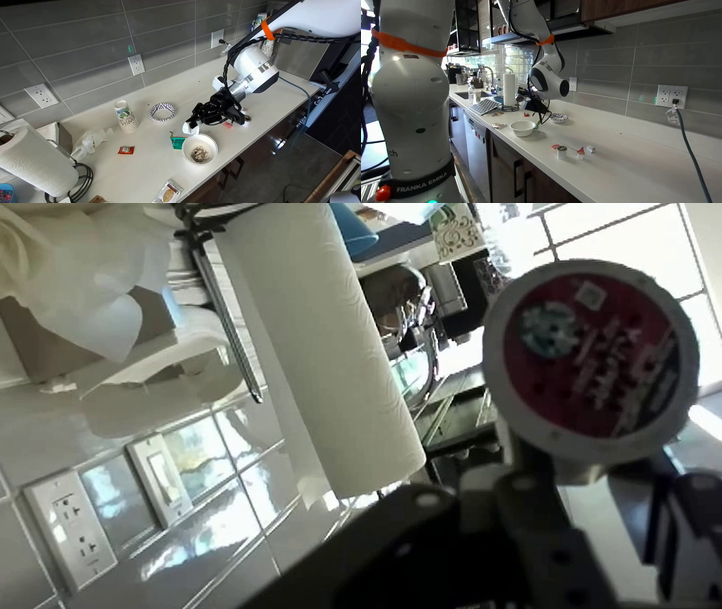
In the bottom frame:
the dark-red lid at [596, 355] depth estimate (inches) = 5.5
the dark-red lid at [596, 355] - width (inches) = 1.8
